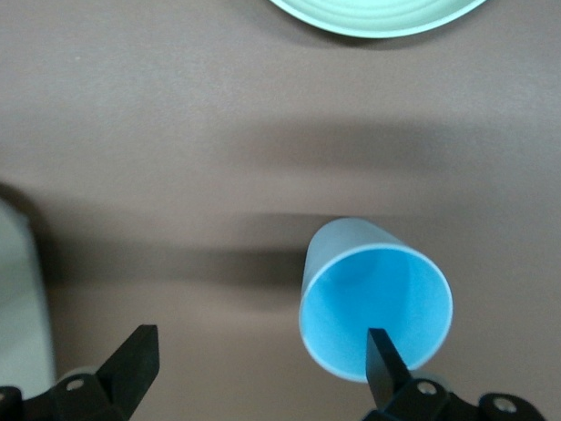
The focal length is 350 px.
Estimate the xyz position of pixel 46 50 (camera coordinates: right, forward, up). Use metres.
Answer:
(-0.145, 0.220, 0.099)

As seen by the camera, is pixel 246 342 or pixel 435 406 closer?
pixel 435 406

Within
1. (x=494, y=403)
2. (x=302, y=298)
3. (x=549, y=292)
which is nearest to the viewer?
(x=494, y=403)

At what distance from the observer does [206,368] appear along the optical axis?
0.281m

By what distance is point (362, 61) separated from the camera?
222 millimetres

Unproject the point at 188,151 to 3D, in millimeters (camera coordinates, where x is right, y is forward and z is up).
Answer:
(-61, 237, 39)

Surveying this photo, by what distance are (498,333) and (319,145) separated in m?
0.207

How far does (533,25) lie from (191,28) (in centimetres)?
21.2

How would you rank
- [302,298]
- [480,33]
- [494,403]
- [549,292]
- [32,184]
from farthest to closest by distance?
1. [549,292]
2. [32,184]
3. [480,33]
4. [302,298]
5. [494,403]

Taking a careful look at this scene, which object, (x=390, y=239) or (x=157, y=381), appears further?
(x=157, y=381)

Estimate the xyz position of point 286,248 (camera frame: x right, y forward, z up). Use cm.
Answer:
(0.4, 25.5, -2.7)

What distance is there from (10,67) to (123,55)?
2.81 inches

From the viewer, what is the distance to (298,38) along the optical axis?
21.9 centimetres

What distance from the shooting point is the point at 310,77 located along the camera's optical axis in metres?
0.225

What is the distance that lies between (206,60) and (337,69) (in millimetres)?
83

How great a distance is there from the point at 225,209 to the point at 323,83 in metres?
0.106

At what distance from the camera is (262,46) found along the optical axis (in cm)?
22.0

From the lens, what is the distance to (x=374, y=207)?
0.247 m

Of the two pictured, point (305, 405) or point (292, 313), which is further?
point (305, 405)

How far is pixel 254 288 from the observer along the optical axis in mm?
263

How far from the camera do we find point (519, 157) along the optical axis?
9.38 inches

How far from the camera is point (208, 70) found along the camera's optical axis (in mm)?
224

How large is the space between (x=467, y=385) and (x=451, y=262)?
0.114 metres
